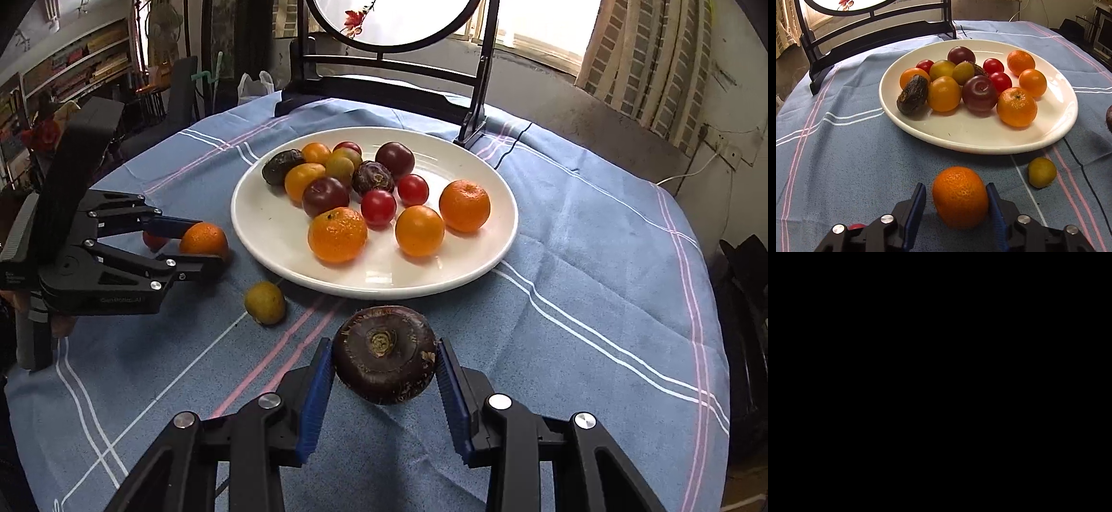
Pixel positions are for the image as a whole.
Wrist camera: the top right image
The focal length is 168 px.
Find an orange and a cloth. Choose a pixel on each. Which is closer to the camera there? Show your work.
Orange: at (960, 196), depth ≈ 9.7 cm
Cloth: at (835, 174), depth ≈ 14.2 cm
Comparison: 9.7 < 14.2
Closer to the camera: orange
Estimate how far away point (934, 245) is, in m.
0.107
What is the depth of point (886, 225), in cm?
7.1
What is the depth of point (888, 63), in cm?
29.7
